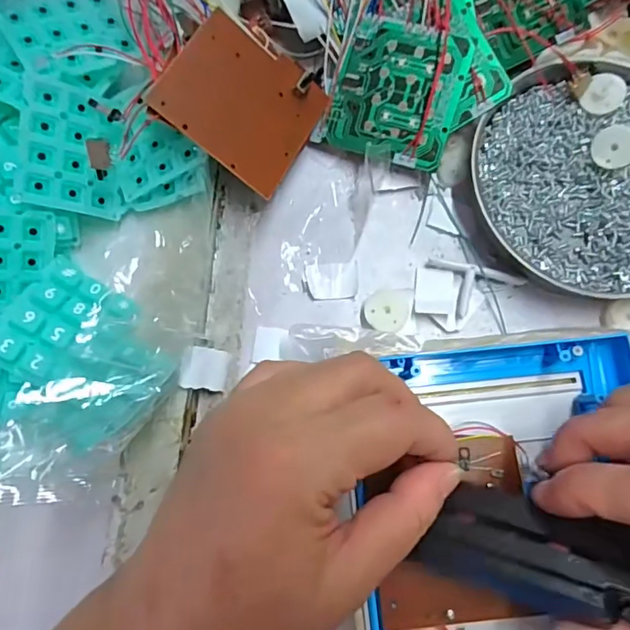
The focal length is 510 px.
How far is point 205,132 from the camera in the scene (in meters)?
0.249

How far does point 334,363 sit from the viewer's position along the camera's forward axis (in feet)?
0.606

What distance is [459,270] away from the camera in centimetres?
28.1

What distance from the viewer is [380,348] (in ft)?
0.811

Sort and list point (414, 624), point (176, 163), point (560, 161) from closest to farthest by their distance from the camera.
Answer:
point (414, 624), point (176, 163), point (560, 161)

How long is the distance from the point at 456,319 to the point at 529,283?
46 millimetres

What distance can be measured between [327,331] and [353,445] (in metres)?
0.105

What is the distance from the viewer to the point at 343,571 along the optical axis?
0.156m

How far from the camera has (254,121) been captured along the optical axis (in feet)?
0.861

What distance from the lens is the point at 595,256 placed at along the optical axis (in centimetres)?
28.4

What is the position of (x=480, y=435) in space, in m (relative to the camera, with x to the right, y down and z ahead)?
(0.075, 0.055, 0.232)

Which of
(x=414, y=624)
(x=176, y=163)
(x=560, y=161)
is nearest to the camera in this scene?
(x=414, y=624)

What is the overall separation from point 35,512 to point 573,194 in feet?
1.075

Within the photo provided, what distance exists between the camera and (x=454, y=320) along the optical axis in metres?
0.278

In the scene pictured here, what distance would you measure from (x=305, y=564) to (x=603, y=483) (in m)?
0.097

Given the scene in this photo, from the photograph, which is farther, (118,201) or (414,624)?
(118,201)

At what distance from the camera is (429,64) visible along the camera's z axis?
0.275 metres

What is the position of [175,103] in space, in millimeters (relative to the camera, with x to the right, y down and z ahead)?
(-66, -100, 242)

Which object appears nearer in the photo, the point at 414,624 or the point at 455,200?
the point at 414,624

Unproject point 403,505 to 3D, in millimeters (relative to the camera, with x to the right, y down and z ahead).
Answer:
(30, 64, 173)

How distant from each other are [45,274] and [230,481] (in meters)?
0.160

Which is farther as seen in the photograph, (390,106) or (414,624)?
(390,106)

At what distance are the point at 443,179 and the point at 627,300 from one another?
0.392ft
